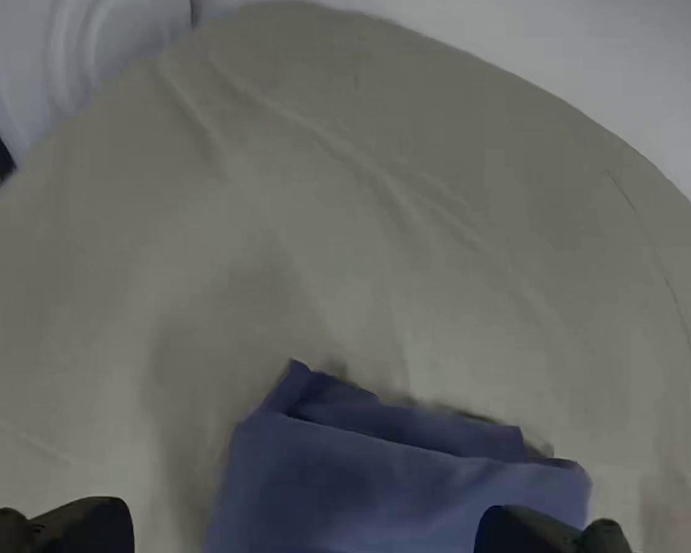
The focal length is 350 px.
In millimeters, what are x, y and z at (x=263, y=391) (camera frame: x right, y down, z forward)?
(-48, 67, 193)

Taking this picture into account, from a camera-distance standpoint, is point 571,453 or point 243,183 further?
point 243,183

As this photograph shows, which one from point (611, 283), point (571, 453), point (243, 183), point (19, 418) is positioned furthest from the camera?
point (611, 283)

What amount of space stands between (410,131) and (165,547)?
0.442m

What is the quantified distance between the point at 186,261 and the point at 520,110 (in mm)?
610

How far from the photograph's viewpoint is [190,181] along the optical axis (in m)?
0.282

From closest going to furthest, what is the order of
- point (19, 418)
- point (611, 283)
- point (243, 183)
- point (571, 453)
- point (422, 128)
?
point (19, 418) < point (571, 453) < point (243, 183) < point (611, 283) < point (422, 128)

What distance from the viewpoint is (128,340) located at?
0.194 m

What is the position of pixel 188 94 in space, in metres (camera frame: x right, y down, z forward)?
(-0.182, -0.233, 0.372)

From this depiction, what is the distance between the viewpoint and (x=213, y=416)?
179mm

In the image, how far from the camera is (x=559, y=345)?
261 mm

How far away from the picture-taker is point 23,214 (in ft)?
0.769

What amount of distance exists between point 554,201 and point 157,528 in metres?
0.495

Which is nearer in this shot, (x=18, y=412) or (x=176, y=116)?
(x=18, y=412)

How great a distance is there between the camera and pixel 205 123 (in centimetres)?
33.6

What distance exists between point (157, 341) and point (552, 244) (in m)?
0.371

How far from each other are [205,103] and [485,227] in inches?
12.98

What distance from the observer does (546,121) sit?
1.858 feet

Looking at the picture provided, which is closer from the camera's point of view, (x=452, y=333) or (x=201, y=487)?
(x=201, y=487)

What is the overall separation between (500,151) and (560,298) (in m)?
0.222

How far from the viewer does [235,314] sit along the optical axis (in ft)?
0.721

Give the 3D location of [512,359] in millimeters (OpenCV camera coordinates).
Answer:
(128, 58, 243)

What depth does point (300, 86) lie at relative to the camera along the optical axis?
1.354 ft
